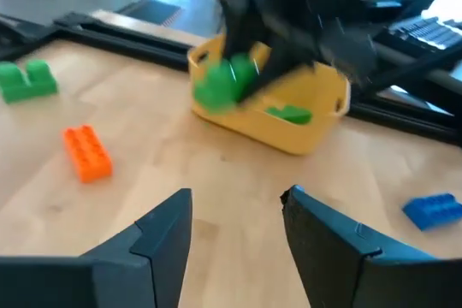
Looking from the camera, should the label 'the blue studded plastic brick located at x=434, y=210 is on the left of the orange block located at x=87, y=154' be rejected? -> Yes
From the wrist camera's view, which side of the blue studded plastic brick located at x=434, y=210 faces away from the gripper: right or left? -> Right
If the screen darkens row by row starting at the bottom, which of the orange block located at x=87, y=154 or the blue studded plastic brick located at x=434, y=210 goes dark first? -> The blue studded plastic brick
